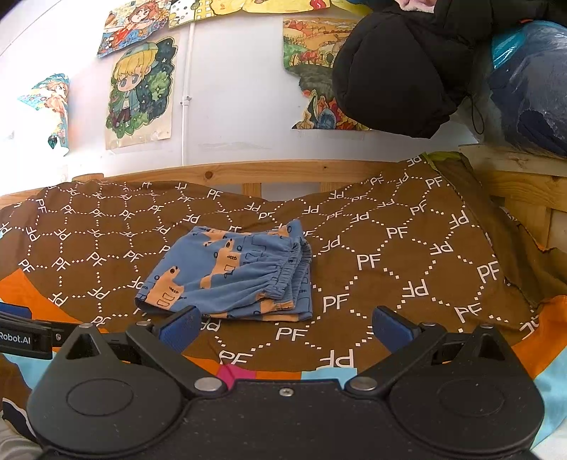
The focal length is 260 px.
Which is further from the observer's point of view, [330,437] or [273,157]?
[273,157]

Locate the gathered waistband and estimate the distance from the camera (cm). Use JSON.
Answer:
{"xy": [287, 272], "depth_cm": 32.0}

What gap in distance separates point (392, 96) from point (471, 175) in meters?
0.215

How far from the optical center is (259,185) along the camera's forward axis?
62.3 centimetres

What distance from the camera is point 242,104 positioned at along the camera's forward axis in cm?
63.3

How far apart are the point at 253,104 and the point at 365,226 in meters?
0.473

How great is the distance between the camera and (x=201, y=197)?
0.593 m

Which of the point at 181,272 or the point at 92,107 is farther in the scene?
the point at 92,107

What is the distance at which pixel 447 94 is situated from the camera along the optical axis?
0.335m

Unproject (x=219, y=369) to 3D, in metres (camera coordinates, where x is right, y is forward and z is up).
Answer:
(-0.063, 0.221, -0.113)

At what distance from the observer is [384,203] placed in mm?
444

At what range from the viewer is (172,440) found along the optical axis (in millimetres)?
35

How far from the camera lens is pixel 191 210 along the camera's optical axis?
553mm

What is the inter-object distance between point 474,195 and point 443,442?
44.3cm

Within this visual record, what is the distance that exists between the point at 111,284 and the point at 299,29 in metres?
0.765

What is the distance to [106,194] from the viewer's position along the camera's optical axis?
522 mm

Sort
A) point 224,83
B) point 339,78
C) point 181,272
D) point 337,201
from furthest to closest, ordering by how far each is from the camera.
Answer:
point 224,83 → point 337,201 → point 339,78 → point 181,272

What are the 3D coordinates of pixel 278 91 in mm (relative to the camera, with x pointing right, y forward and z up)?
(-25, 620, 407)
